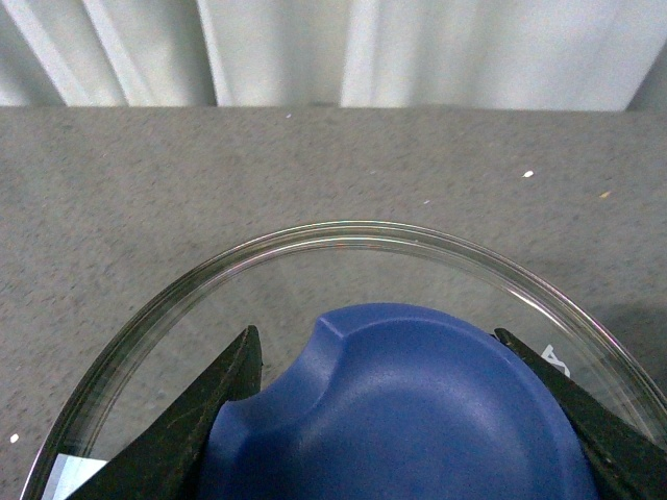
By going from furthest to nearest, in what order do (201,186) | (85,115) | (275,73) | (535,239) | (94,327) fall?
(85,115) → (275,73) → (201,186) → (535,239) → (94,327)

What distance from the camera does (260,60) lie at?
390mm

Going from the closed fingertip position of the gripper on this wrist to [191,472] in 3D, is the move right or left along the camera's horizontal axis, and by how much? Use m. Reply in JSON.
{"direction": "left", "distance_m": 0.030}

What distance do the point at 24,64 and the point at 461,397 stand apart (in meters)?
0.542

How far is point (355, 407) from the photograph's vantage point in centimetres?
7.4

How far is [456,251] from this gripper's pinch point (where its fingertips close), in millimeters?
60

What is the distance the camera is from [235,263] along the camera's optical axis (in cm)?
14.1

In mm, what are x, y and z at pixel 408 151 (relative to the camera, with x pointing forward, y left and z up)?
(379, -68, 95)

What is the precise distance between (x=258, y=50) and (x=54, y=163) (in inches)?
8.78

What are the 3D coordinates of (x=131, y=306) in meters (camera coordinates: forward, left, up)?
(0.282, 0.137, -0.034)

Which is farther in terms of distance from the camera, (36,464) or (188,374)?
(188,374)

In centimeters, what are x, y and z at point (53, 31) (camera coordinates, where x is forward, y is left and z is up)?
(36.4, 24.7, 19.9)

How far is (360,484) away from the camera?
0.229 feet

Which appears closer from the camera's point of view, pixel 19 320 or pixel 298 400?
pixel 298 400

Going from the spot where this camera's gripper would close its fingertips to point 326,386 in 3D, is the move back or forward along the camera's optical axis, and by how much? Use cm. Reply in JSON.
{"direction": "back", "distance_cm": 2.9}

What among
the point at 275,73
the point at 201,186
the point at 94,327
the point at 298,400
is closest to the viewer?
the point at 298,400

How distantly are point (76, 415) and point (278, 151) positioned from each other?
311mm

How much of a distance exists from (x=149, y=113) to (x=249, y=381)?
43.2 cm

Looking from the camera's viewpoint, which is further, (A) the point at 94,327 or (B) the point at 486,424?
(A) the point at 94,327

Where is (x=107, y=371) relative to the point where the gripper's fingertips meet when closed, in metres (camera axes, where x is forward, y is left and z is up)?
(0.018, 0.074, -0.012)

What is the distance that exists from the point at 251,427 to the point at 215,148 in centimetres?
36.8

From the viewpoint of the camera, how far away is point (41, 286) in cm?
29.7

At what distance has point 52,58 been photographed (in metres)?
0.388

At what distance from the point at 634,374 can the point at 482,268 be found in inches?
2.09

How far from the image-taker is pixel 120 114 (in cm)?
44.4

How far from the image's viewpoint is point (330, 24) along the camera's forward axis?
0.371m

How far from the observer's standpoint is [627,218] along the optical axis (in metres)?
0.313
